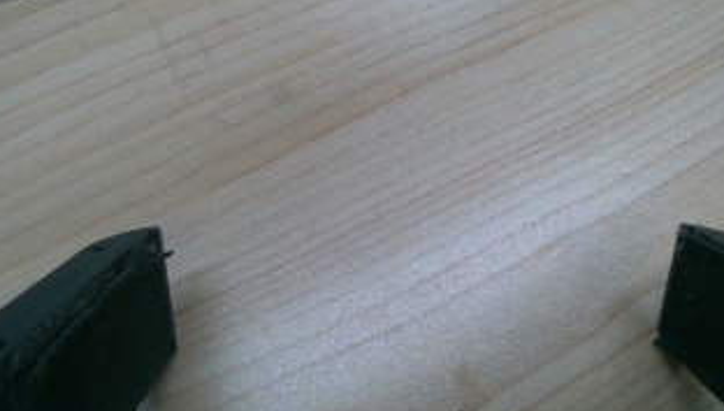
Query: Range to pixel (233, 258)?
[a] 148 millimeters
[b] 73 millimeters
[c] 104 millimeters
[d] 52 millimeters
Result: [c]
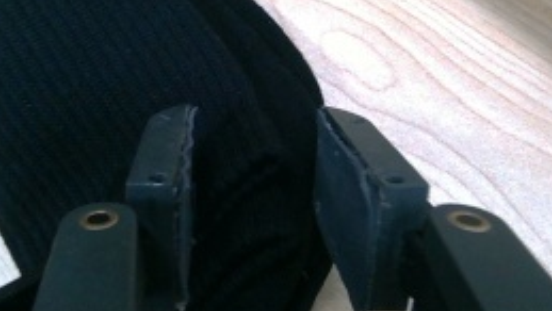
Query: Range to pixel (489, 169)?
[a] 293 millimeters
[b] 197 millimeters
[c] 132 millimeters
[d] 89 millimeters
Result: [c]
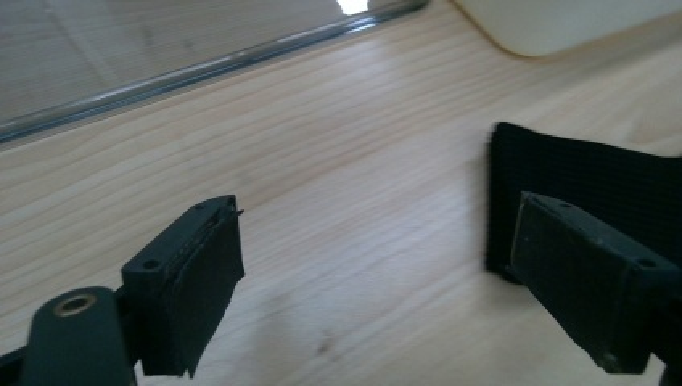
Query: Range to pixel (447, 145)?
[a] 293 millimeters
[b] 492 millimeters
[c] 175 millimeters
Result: [c]
